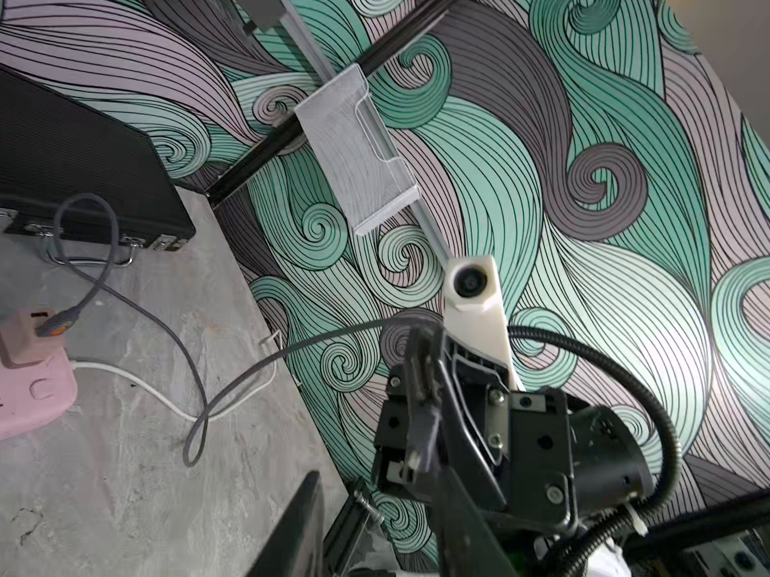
Q1. Which thirds line would the plug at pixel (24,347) have to cross the centre of the frame to reach: left or right?
A1. Right.

Q2. If one sentence says the plug is not left of centre and another says the plug is not right of centre, which sentence is correct, the first or the second?
A2. The second.

Q3. Nudging the pink power strip so it sits nearer the image's vertical centre line means moving it which way, left or right?
A3. Right.

Q4. If this image were projected onto a see-through screen, is the pink power strip on the right or left for viewers on the projector's side?
A4. Left.

